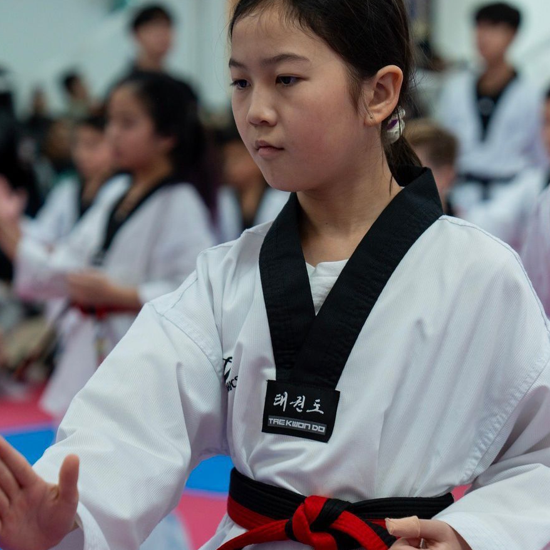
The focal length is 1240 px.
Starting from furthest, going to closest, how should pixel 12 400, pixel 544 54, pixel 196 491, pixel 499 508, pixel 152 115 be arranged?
pixel 544 54 > pixel 12 400 > pixel 196 491 > pixel 152 115 > pixel 499 508

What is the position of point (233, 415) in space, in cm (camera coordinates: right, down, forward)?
(-6, 21, 181)

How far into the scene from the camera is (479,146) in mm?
7928

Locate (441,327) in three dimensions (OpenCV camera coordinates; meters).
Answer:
(0.24, 0.07, 1.76)

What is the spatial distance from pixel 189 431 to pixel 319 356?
24 centimetres

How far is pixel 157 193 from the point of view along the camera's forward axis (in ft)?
12.4

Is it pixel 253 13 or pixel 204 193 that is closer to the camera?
pixel 253 13

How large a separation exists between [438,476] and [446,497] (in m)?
0.04

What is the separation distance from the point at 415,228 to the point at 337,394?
29 centimetres

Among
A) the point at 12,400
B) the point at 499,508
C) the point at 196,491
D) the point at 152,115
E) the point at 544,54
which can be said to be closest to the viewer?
the point at 499,508

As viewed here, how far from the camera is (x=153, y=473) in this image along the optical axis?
173 cm

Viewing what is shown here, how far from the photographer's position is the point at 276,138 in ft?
5.72

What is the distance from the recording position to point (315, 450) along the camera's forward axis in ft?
5.67

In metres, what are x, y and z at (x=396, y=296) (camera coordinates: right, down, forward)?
(0.17, 0.03, 1.79)

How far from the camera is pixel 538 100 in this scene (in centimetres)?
809

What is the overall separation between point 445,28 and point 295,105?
988 cm

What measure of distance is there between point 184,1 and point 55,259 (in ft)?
24.0

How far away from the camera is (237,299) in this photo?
187 cm

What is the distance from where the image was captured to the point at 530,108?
311 inches

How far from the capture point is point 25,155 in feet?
32.4

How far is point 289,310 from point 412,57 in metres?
0.45

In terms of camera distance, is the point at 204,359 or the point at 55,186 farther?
the point at 55,186

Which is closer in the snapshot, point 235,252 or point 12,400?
point 235,252
